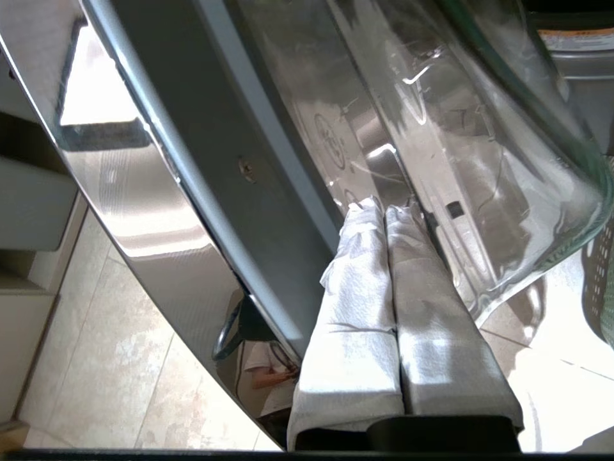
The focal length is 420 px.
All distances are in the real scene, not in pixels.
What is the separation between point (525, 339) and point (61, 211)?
1.256 meters

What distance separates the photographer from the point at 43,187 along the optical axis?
3.852 feet

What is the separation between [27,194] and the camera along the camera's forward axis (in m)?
1.140

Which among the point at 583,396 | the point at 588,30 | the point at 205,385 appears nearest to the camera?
the point at 588,30

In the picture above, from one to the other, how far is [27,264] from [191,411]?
712mm

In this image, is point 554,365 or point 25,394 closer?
point 554,365

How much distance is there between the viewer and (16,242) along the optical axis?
3.801ft

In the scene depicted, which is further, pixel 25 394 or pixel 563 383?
pixel 25 394

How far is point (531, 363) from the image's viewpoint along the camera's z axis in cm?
72.2

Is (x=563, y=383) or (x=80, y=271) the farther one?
(x=80, y=271)

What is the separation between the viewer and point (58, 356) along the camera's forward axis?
1.355m

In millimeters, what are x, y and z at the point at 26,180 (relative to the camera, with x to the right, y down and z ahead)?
(-718, -127, 1123)

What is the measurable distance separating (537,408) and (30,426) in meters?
1.459

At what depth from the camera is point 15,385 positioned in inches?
52.96

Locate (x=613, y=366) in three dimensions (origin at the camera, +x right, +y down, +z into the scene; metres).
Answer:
(0.531, 0.237, 0.665)

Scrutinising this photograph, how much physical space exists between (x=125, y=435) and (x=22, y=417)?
0.423 m

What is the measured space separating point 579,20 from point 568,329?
516 mm

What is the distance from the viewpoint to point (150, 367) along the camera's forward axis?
1.203 metres

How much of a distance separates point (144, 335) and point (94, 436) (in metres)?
0.331

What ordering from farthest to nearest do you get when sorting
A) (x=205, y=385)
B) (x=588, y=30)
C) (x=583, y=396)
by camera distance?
(x=205, y=385) > (x=583, y=396) > (x=588, y=30)

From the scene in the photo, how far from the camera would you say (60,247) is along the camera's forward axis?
4.321 ft

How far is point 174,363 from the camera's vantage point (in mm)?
1171

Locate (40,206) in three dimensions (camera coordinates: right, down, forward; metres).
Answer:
(-0.722, -0.065, 1.186)
